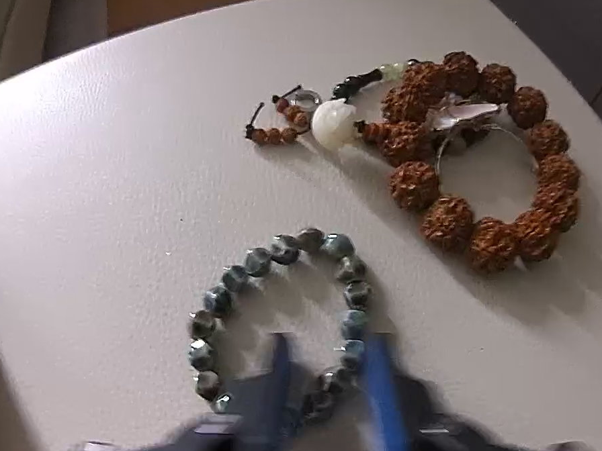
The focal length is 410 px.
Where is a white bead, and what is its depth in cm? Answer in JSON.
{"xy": [334, 118], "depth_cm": 14.2}
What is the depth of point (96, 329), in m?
0.122
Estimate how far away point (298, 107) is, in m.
0.162
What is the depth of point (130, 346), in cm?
12.1
